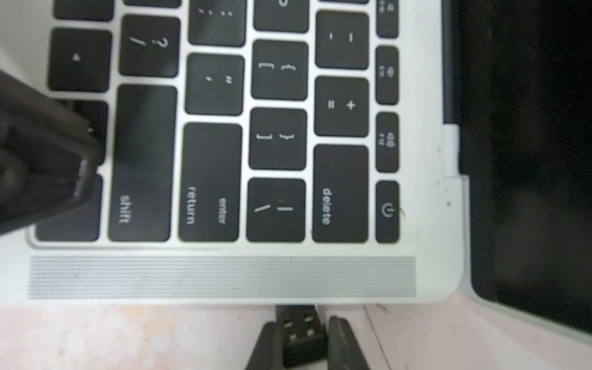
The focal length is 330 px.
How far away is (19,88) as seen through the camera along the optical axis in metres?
0.065

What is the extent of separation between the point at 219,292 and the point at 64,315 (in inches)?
1.80

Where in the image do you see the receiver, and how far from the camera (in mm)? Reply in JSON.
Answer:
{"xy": [300, 341], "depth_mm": 97}

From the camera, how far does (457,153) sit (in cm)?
9.6

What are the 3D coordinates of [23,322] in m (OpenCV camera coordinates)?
(-0.076, 0.035, 0.097)

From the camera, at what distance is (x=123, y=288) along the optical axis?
0.299 feet

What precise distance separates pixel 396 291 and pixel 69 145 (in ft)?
0.291

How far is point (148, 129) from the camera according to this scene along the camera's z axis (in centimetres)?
8.9

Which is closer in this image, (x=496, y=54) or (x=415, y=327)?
(x=496, y=54)

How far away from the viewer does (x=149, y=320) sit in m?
0.099

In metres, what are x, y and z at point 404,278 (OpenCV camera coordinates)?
(0.031, 0.025, 0.096)

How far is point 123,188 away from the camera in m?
0.090

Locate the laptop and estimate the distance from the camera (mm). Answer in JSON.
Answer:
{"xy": [436, 266], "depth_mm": 97}

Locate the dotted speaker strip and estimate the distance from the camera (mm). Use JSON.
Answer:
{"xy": [220, 278], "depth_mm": 93}

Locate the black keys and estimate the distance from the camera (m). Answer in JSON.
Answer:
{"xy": [212, 171], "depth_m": 0.091}

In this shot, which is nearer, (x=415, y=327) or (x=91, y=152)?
(x=91, y=152)

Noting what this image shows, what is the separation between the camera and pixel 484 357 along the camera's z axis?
0.108 m

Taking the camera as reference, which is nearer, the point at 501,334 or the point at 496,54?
the point at 496,54

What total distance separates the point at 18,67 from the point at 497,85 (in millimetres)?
129

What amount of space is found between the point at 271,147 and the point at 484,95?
0.061 meters

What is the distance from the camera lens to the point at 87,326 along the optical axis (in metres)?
0.098
